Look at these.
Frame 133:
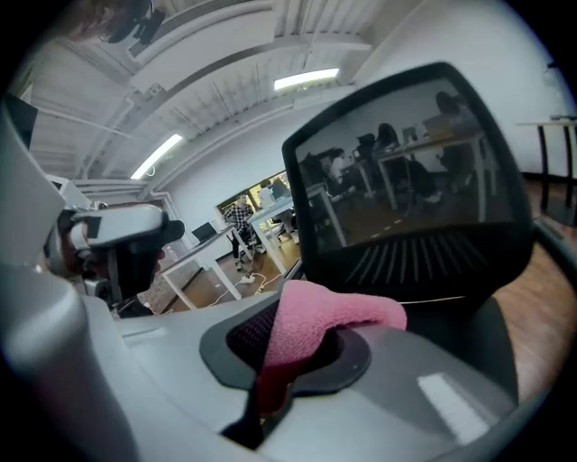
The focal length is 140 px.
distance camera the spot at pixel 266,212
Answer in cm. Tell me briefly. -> 117.6 centimeters or so.
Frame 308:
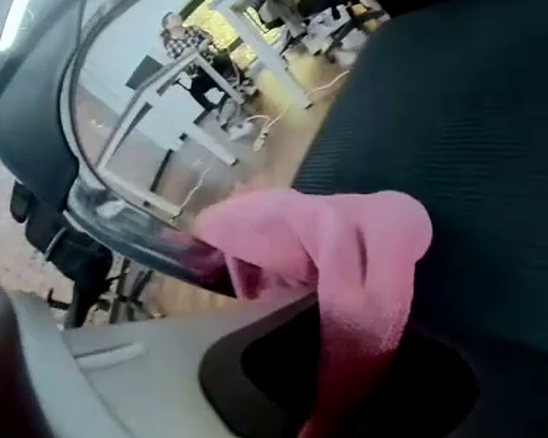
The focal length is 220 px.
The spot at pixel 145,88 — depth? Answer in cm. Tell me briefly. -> 110.3 centimeters or so.
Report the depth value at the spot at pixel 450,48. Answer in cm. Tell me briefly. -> That's 10.5 centimeters.
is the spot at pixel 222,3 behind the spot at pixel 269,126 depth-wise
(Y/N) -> N
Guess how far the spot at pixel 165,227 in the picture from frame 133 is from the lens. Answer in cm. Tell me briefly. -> 14.1 centimeters or so.
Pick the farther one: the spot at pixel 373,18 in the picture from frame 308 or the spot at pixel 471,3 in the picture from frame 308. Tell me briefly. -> The spot at pixel 373,18 in the picture from frame 308 is deeper.
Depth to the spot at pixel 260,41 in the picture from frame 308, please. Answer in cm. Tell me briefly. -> The spot at pixel 260,41 in the picture from frame 308 sits about 90.5 centimeters away.
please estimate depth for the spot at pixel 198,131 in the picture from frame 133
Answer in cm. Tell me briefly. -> Close to 228.1 centimeters.
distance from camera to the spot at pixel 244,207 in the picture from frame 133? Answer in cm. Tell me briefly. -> 266.4 centimeters or so.
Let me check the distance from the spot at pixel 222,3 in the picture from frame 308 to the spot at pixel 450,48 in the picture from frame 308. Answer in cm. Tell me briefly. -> Just about 110.7 centimeters.
